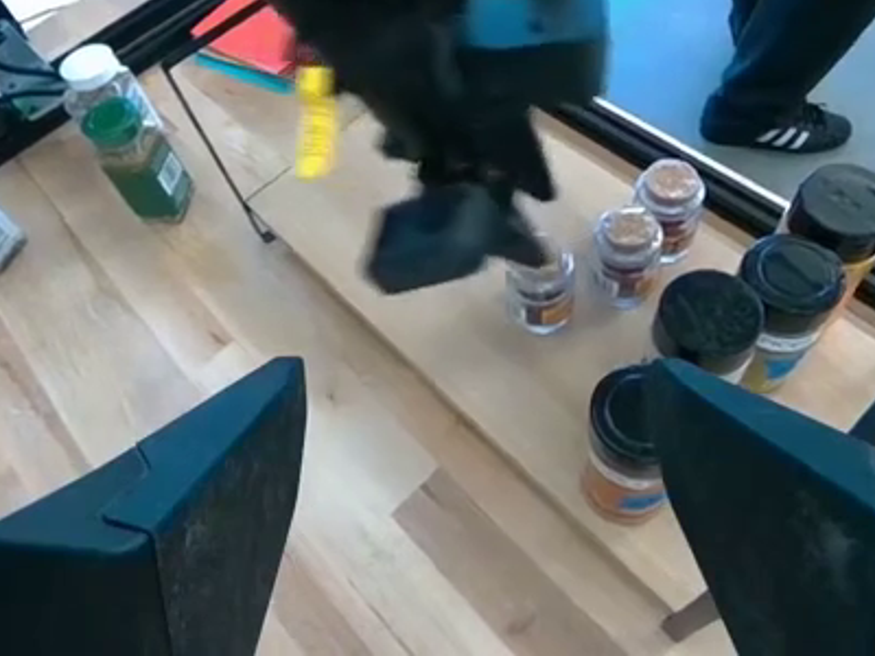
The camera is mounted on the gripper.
Would the gripper fingertips overshoot the black lid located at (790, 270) given a forward move of 10 centimetres? Answer yes or no.

no

To get to the black lid, must the orange spice jar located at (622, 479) move right or left in the picture?

right

In the image, should the orange spice jar move up or down to reach the black lid?

up

gripper goes 10 centimetres forward, fingertips past the orange spice jar? Answer yes or no.

no

